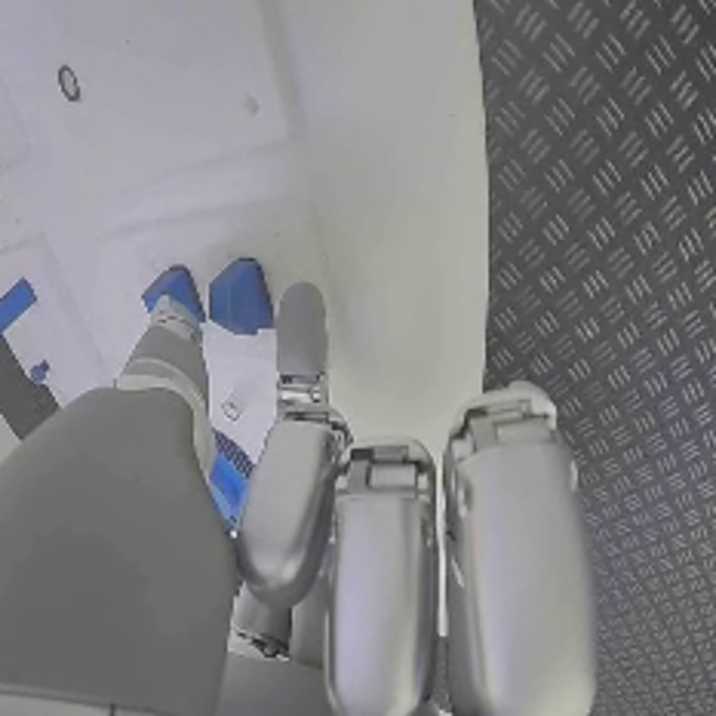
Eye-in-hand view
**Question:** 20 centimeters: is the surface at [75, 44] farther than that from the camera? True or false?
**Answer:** False.

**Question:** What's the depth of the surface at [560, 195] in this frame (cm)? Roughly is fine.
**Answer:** 10 centimeters.

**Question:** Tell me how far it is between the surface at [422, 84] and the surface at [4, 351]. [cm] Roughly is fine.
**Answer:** 47 centimeters.

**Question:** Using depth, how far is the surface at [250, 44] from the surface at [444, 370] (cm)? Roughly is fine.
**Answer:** 10 centimeters.

